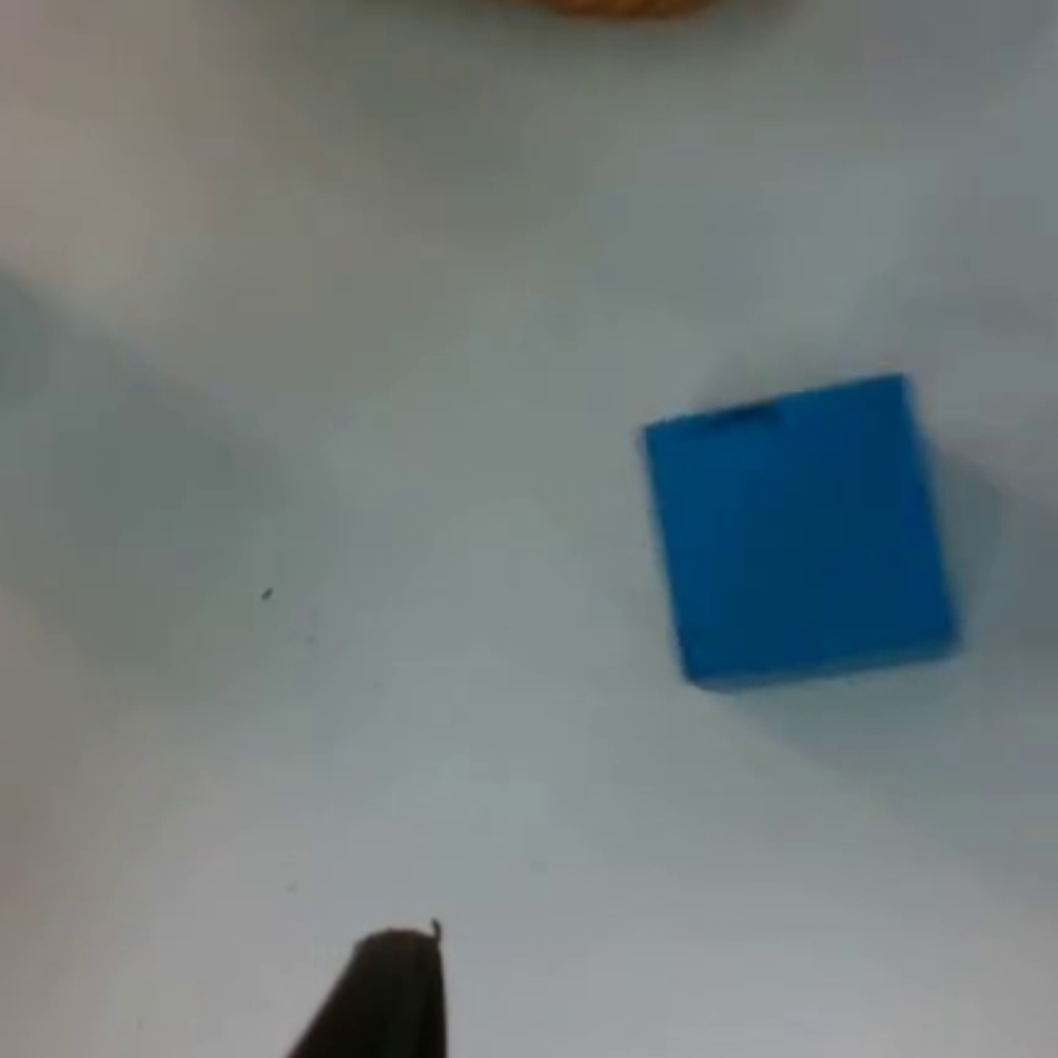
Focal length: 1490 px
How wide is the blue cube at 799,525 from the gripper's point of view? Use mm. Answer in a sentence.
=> To fit around the blue cube at 799,525, the fingers should spread 48 millimetres.
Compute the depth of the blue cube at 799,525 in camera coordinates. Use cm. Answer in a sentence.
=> The blue cube at 799,525 is at a depth of 26.7 centimetres.
